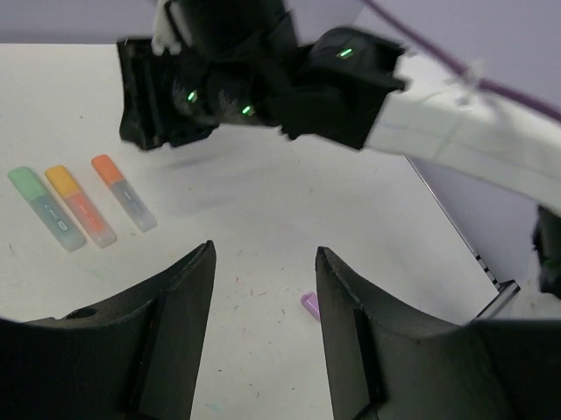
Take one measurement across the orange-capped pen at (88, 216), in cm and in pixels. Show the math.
True size ≈ 12.0 cm
Endpoints: (52, 167), (109, 244)
Size in pixels = sqrt((109 - 52)^2 + (244 - 167)^2) = 96 px
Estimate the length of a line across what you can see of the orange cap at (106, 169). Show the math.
True size ≈ 4.2 cm
Endpoints: (97, 156), (115, 181)
Size in pixels = sqrt((115 - 97)^2 + (181 - 156)^2) = 31 px
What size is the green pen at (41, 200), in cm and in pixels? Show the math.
True size ≈ 11.7 cm
Endpoints: (16, 169), (78, 247)
Size in pixels = sqrt((78 - 16)^2 + (247 - 169)^2) = 100 px
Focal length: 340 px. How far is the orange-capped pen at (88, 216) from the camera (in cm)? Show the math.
Distance from the camera = focal length * true size / size in pixels = 340 * 12.0 / 96 = 42.5 cm
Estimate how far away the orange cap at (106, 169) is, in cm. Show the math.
Distance from the camera = focal length * true size / size in pixels = 340 * 4.2 / 31 = 46.1 cm
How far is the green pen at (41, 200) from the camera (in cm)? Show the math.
Distance from the camera = focal length * true size / size in pixels = 340 * 11.7 / 100 = 39.8 cm
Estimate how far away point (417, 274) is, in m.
0.622
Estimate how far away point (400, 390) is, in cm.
5.6
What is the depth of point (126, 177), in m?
0.472
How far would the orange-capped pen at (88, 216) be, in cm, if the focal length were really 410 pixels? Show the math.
Distance from the camera = focal length * true size / size in pixels = 410 * 12.0 / 96 = 51.2 cm
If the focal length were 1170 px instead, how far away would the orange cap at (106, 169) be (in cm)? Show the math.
Distance from the camera = focal length * true size / size in pixels = 1170 * 4.2 / 31 = 158.5 cm
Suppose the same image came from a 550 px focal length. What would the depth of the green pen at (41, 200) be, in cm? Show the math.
Distance from the camera = focal length * true size / size in pixels = 550 * 11.7 / 100 = 64.3 cm
